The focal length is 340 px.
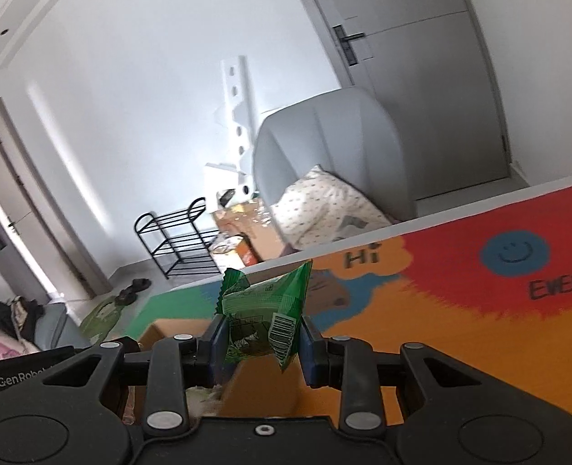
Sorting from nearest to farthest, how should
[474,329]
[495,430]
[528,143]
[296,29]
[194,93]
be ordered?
[495,430], [474,329], [528,143], [296,29], [194,93]

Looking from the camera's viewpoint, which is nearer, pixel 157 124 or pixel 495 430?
pixel 495 430

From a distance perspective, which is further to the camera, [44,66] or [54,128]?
[54,128]

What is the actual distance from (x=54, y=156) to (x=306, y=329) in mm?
3069

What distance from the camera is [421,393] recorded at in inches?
2.60

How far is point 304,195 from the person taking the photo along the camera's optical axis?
976mm

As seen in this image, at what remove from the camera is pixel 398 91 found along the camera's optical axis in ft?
5.490

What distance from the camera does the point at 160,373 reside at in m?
0.073

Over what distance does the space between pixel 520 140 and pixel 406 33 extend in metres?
0.820

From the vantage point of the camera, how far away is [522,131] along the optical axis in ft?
4.515

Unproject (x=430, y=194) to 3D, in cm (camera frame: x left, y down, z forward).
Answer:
(-88.6, -23.3, 194.0)

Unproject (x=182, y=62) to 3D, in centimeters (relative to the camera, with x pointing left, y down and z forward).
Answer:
(61.2, -103.5, 180.7)

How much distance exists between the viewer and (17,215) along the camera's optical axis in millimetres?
2485

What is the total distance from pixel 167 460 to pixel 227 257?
1.838m

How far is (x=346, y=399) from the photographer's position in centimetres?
6.6

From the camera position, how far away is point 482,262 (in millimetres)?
367

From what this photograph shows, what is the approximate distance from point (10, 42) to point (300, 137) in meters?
2.652
